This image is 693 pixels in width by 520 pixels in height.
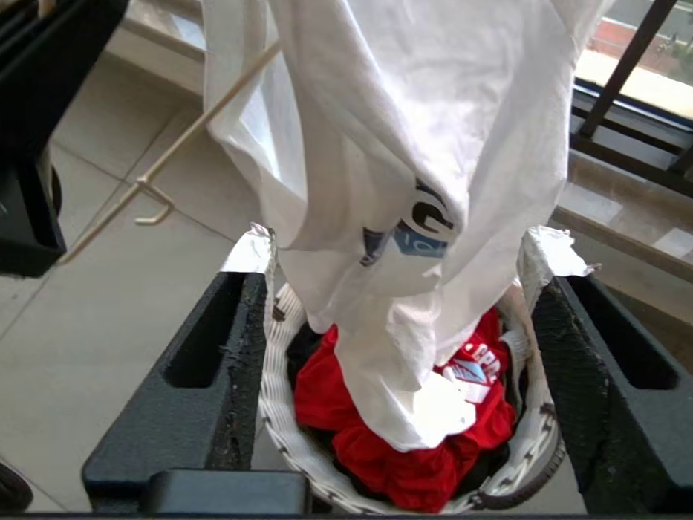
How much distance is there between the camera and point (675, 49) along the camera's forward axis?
582 millimetres

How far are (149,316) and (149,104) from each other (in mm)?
563

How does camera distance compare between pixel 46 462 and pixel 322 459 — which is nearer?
pixel 322 459

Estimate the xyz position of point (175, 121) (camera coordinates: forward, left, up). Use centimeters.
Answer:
(121.7, 42.7, 34.7)

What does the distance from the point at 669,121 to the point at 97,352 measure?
1125mm

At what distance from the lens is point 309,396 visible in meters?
0.648

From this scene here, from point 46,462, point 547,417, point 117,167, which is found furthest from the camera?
point 117,167

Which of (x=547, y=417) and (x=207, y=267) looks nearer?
(x=547, y=417)

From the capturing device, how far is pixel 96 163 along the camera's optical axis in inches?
47.18

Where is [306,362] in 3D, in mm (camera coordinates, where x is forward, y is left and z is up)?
(673, 55, -143)

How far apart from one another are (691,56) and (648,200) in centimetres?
19.7

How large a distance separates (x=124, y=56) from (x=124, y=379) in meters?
0.809

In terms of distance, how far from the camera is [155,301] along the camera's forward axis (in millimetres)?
1056

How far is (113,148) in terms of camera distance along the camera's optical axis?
3.967 ft

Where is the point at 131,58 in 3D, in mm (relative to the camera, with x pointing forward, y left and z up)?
(1221, 539, 508)

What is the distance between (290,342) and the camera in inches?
27.27

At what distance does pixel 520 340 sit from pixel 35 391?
38.38 inches

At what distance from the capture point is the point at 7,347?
1060mm

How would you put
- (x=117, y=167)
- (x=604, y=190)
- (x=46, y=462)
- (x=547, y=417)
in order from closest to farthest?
(x=547, y=417)
(x=604, y=190)
(x=46, y=462)
(x=117, y=167)

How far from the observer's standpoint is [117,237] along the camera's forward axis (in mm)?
1121

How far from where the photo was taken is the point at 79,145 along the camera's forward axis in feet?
4.018

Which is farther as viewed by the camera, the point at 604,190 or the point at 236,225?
the point at 236,225

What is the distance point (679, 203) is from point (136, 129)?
3.845 ft
